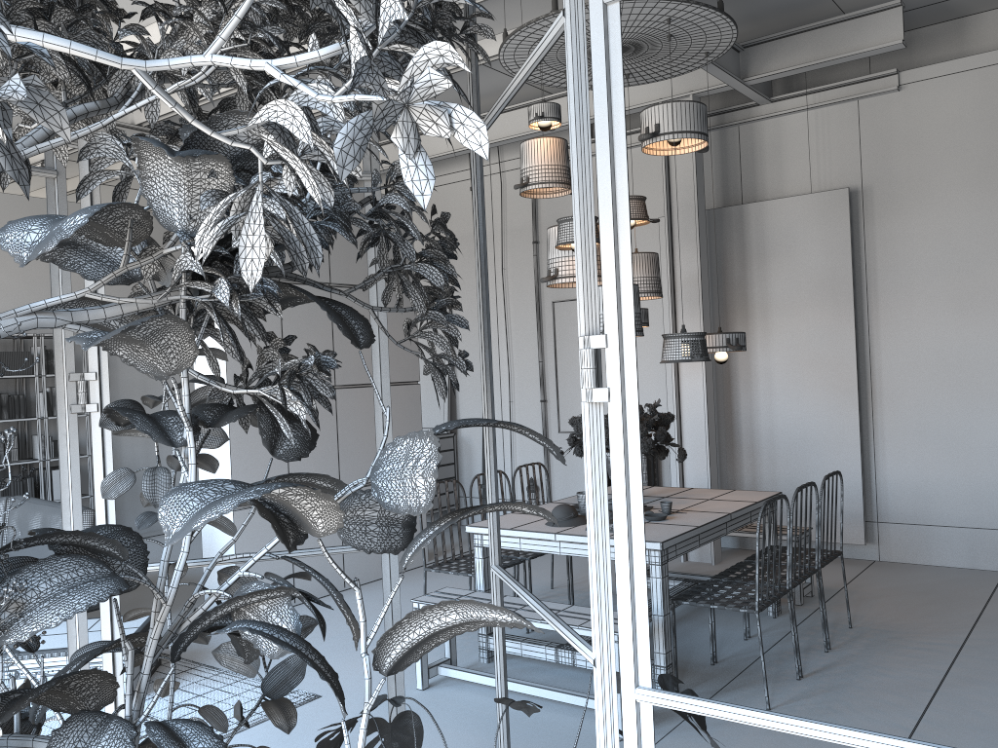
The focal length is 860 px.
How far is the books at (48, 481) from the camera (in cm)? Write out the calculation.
Edges: (48, 465), (49, 499)
True span ≈ 36.0 cm
Apparent span = √((49 − 48)² + (499 − 465)²) = 34 px
Depth = focal length × true span / apparent span = 860 × 36.0 / 34 = 910.6 cm
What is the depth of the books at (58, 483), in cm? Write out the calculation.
Edges: (58, 469), (58, 501)
True span ≈ 32.4 cm
Apparent span = 501 − 469 = 32 px
Depth = focal length × true span / apparent span = 860 × 32.4 / 32 = 870.8 cm
